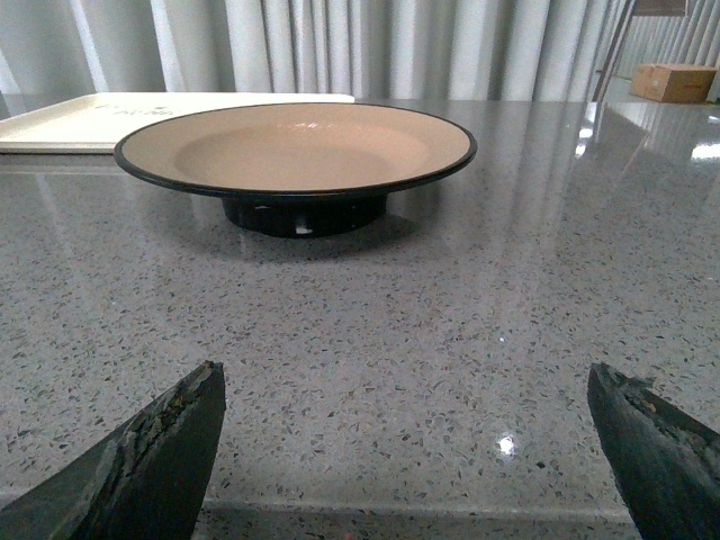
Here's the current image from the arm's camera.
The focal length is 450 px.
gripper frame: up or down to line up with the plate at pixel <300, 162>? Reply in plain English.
It's down in the gripper's frame.
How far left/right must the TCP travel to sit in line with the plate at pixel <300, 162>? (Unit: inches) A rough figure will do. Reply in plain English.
Looks like 2 inches to the left.
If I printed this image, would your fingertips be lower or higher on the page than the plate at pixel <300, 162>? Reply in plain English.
The fingertips are lower in the image.
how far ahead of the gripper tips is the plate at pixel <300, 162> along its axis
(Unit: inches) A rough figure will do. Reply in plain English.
Still 10 inches.
